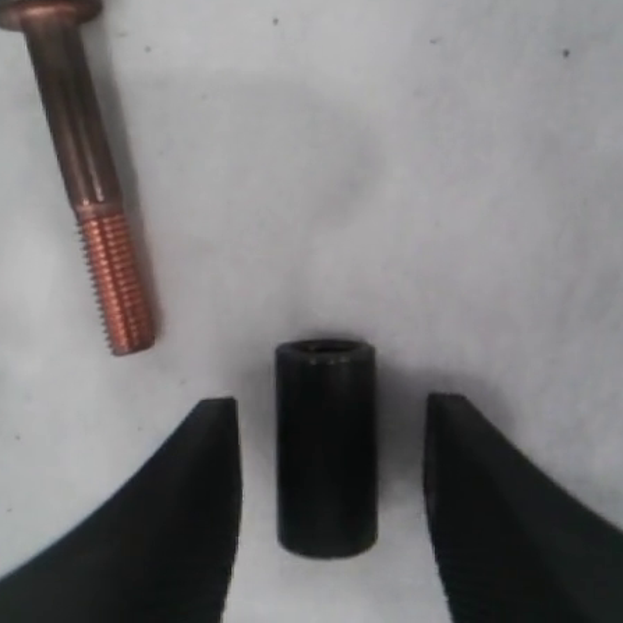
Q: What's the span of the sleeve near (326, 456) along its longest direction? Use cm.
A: 3.7 cm
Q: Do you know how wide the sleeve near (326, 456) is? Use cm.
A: 1.8 cm
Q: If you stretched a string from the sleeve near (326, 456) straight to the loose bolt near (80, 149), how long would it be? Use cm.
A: 7.1 cm
